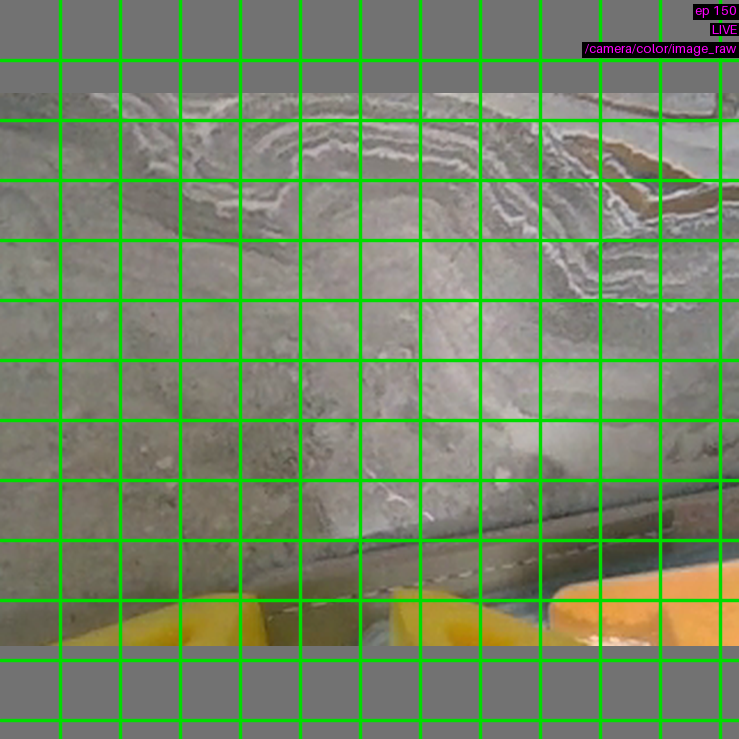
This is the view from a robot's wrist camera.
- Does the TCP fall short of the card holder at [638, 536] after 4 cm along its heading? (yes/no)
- no
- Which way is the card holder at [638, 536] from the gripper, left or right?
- right
